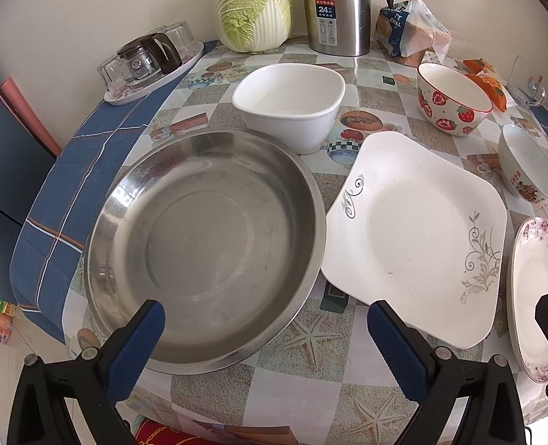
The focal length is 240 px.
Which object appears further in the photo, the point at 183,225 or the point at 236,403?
the point at 183,225

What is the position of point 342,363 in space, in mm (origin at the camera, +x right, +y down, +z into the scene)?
(52, 103, 150)

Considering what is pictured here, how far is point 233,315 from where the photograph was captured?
179 millimetres

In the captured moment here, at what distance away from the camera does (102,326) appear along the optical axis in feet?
0.500

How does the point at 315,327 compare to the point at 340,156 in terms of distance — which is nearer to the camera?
the point at 315,327

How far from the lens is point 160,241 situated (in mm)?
221

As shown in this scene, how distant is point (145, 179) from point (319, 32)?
39.4 centimetres

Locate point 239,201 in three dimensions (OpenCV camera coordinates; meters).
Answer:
(-0.033, -0.020, 0.229)

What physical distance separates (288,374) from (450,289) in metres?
0.148

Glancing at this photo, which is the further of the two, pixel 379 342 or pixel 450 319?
pixel 450 319

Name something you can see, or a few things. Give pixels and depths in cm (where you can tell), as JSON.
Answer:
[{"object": "steel dish", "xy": [207, 246], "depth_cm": 21.1}, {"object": "white square bowl", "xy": [289, 101], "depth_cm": 27.9}, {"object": "pale bowl", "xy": [526, 168]}, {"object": "strawberry bowl", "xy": [452, 97]}, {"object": "square white plate", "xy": [415, 234], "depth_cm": 18.3}]

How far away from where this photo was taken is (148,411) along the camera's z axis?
0.141 meters

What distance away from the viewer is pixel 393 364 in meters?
0.074

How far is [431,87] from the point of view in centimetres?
20.5

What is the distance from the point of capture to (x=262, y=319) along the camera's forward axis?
17.0 cm

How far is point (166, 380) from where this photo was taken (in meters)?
0.156

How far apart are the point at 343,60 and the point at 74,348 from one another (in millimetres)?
585

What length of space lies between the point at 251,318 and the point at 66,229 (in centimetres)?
30.8
